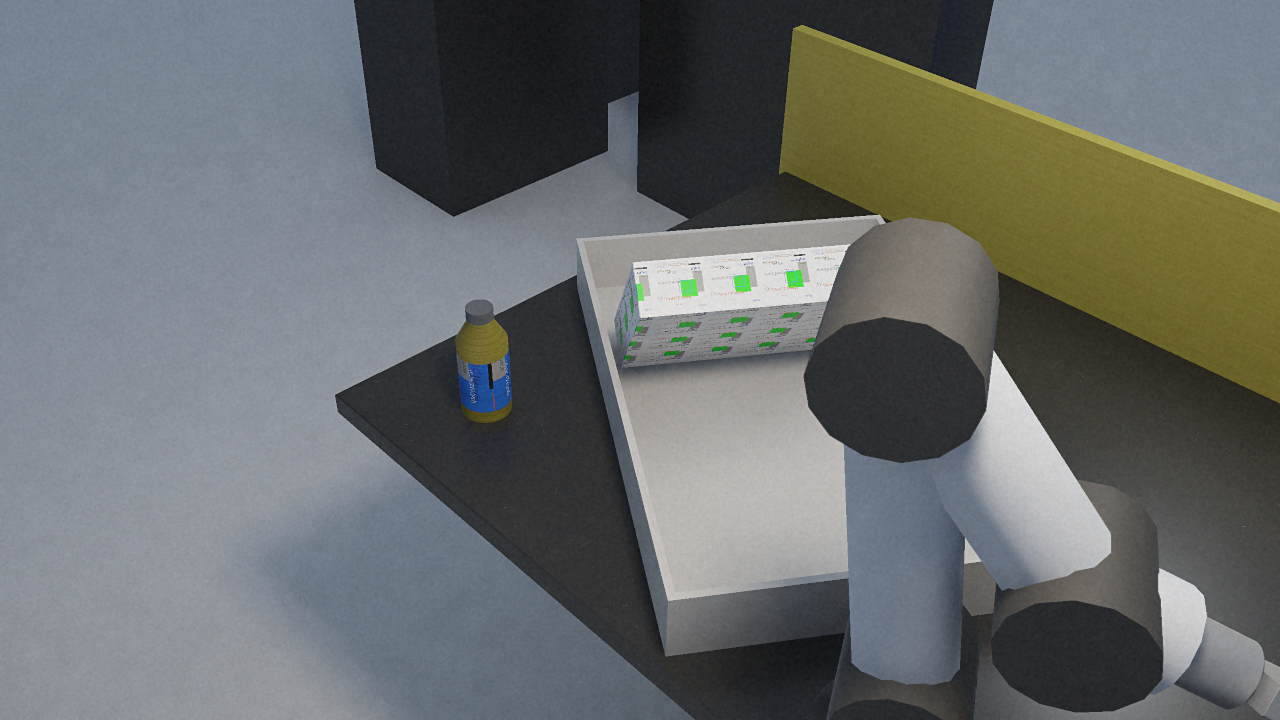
[request] Between the bottle at x=483, y=365 and the spot at pixel x=92, y=347, how far is it? Reply in plain English.
[reply] Just about 1.66 m.
[request] In this photo, does the bottle at x=483, y=365 lie less than 2 m from the point the shot was taken from? Write 1 for yes and 0 for no.
[reply] 1
[request] Tell me the distance between the box at x=724, y=305 and the spot at pixel x=968, y=358. Reply in plain English.
[reply] Approximately 0.57 m.
[request] hey which is further back, the spot at pixel x=113, y=287 or the spot at pixel x=682, y=483
Reply in plain English.
[reply] The spot at pixel x=113, y=287 is farther.
[request] I want to know how far the box at x=724, y=305 is from the camera. Reply in plain English.
[reply] Around 1.23 m.
